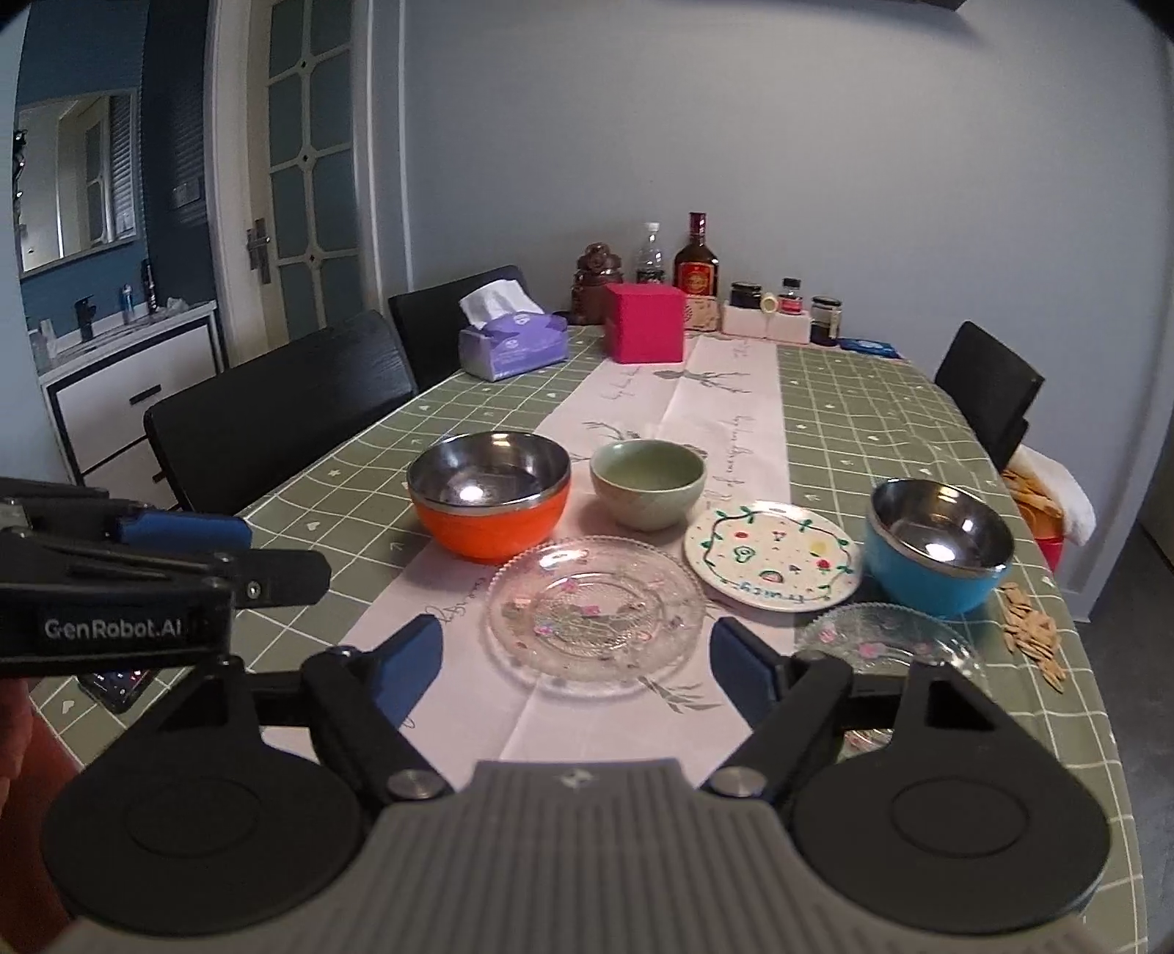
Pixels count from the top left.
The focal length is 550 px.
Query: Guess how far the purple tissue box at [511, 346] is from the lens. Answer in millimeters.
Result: 823 mm
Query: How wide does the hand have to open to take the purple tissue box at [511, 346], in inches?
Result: 3.7 in
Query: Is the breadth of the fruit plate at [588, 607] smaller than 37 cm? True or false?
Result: true
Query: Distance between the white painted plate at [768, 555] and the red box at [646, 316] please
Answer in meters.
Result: 0.561 m
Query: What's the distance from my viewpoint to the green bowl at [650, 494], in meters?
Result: 0.428 m
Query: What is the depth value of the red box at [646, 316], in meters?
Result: 0.872 m
